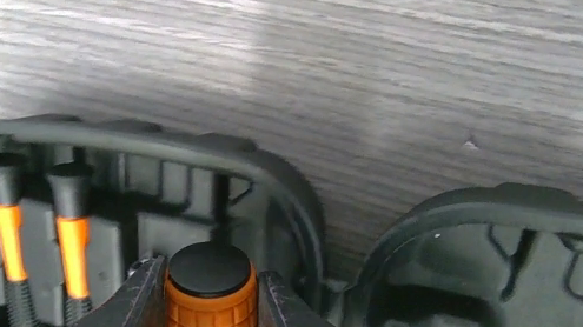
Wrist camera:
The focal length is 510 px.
The TCP must translate sideways to align with the tool kit at [515, 269], by 8 centimeters to the right.
The gap between the jaw tips and the orange-handled screwdriver at [210, 287] is about 2 centimeters.
Seen from the camera, the tool kit at [515, 269] lies at a depth of 14 centimeters.
